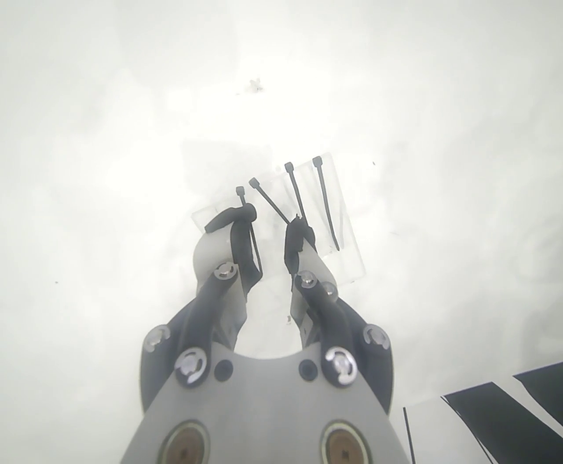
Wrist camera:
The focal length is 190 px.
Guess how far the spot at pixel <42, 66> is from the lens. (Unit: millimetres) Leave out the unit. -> 129
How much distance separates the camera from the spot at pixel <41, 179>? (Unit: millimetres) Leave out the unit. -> 151
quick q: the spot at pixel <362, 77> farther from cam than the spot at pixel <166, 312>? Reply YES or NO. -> NO
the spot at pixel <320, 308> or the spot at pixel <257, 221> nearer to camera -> spot at pixel <320, 308>
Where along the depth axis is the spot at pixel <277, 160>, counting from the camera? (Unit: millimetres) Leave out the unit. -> 156
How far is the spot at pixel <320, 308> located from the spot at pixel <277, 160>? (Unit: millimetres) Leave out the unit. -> 119
